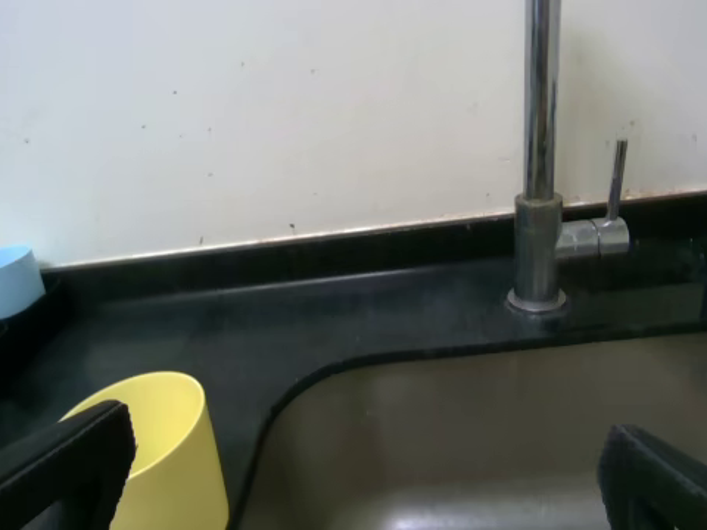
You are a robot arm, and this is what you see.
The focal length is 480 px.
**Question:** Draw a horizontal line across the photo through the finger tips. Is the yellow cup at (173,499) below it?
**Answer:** Yes.

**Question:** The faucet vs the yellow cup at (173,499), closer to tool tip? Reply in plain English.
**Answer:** The yellow cup is nearer.

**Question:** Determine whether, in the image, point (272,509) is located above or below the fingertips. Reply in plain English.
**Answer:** In the image, point (272,509) is below the fingertips.

